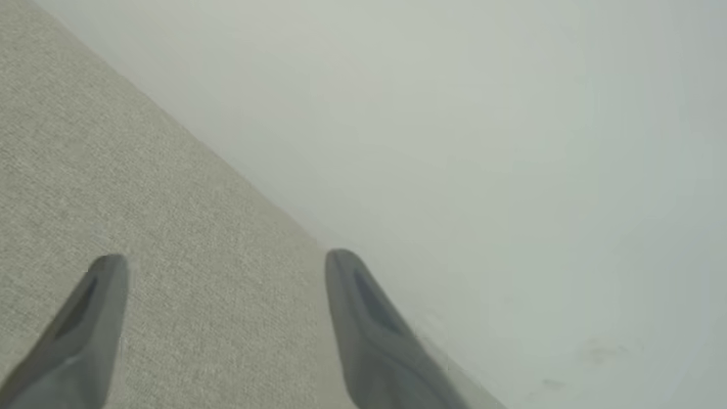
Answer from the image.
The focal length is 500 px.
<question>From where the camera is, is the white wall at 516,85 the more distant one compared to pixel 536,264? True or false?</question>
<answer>false</answer>
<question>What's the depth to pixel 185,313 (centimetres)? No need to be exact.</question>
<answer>Relative to the camera, pixel 185,313 sits at a depth of 27 cm.</answer>
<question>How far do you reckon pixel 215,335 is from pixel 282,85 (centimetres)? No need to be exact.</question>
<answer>Pixel 215,335 and pixel 282,85 are 39 cm apart.</answer>
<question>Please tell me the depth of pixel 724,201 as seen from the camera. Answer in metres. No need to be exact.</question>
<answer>The camera sees pixel 724,201 at a depth of 0.77 m.</answer>
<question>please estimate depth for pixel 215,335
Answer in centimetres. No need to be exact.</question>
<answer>In this image, the depth of pixel 215,335 is roughly 28 cm.</answer>
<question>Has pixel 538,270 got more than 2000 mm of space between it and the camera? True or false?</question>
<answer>false</answer>
